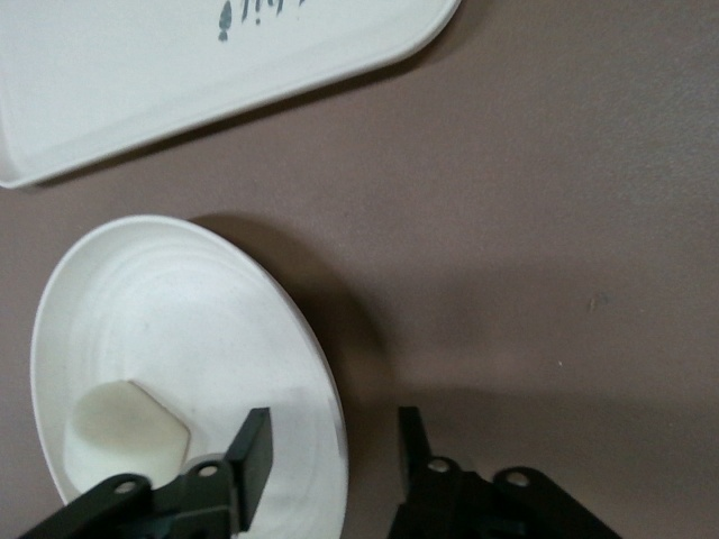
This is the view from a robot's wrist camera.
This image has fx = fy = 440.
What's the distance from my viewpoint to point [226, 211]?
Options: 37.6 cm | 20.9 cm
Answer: 20.9 cm
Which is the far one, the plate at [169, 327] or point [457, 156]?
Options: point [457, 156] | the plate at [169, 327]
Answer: the plate at [169, 327]
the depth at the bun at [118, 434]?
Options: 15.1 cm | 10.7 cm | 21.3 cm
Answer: 21.3 cm
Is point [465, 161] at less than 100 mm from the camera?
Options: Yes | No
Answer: No
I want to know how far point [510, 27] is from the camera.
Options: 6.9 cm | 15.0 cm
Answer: 15.0 cm
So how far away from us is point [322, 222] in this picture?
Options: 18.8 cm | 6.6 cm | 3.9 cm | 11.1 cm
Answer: 18.8 cm
